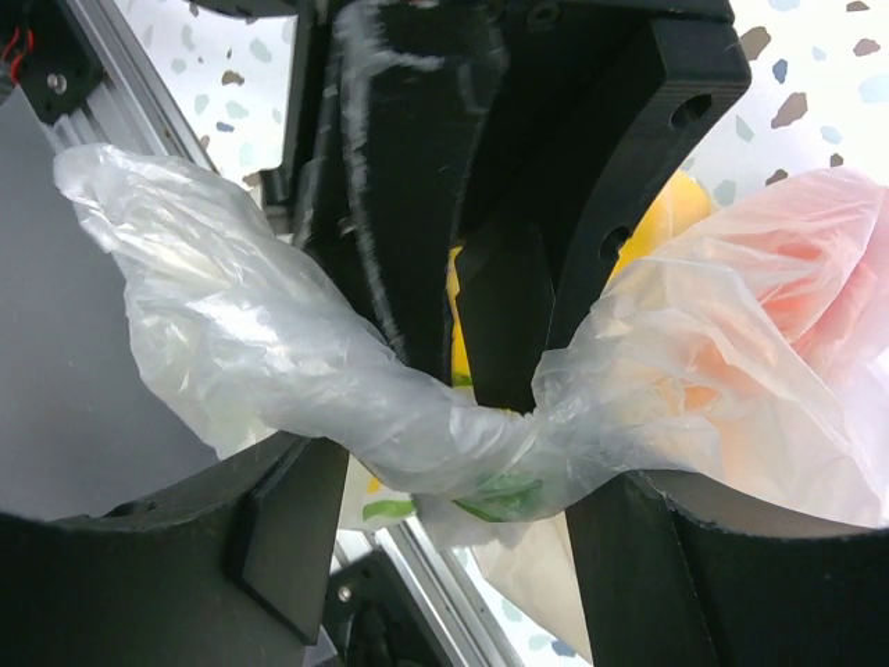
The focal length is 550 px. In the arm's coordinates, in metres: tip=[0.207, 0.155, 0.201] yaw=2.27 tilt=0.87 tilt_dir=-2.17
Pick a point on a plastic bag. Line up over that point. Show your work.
Plastic bag: pixel (671, 371)
Spot straight below the gripper: (450, 407)
Gap right in the image ≈ 0.056 m
Gap up in the image ≈ 0.013 m
Image right, in the arm's axes = (cos(yaw), sin(yaw)) = (cos(2.27), sin(2.27)) = (-0.644, 0.765)
Image up, in the arm's axes = (-sin(yaw), cos(yaw)) = (-0.765, -0.644)
Move = gap right × image right + gap up × image up = 0.056 × (-0.644, 0.765) + 0.013 × (-0.765, -0.644) = (-0.046, 0.034) m
New position = tip + move = (0.207, 0.155) + (-0.046, 0.034) = (0.161, 0.189) m
Length of the move = √((-0.046)² + 0.034²) = 0.057 m
Lined up to begin with (within 0.02 m)? 0.057 ≥ 0.02, so no
